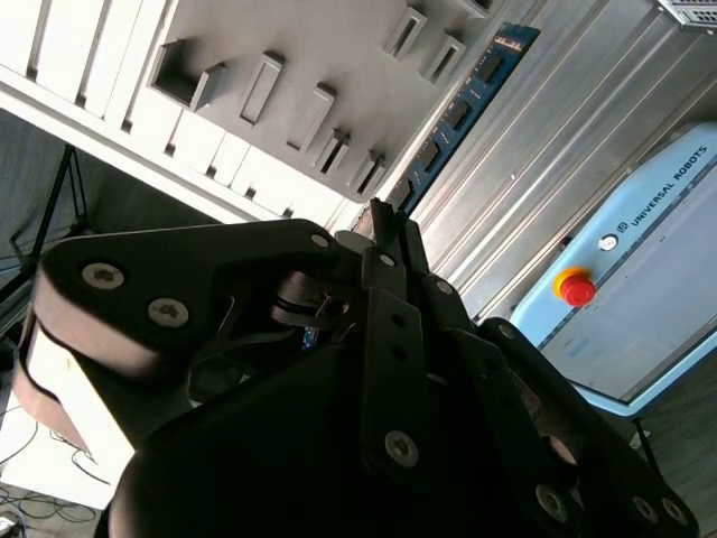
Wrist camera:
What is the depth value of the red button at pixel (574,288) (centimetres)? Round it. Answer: 40 centimetres.
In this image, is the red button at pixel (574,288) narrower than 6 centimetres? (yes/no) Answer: yes
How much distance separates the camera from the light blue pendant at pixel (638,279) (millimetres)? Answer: The camera is 428 millimetres from the light blue pendant at pixel (638,279).
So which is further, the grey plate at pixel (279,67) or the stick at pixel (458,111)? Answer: It would be the grey plate.
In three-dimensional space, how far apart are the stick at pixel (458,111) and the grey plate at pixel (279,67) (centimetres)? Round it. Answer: Estimated: 23 centimetres.
